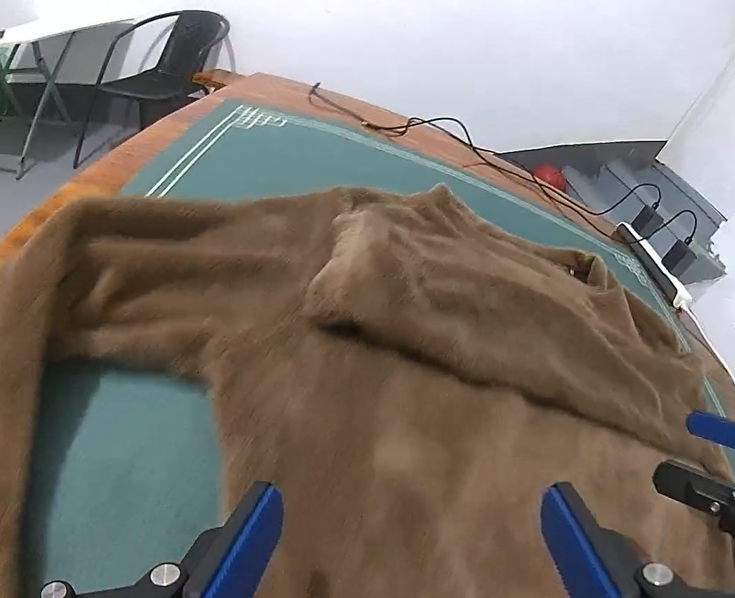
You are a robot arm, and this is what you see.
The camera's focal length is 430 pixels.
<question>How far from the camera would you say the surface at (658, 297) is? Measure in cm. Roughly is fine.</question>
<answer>61</answer>
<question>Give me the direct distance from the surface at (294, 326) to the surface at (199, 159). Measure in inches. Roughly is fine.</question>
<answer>10</answer>
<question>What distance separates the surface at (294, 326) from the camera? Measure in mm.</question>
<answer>236</answer>
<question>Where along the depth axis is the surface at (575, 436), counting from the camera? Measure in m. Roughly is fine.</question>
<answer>0.26</answer>
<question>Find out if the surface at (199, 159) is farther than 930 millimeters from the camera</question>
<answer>No.</answer>
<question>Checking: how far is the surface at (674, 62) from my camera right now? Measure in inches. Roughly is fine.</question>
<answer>63</answer>
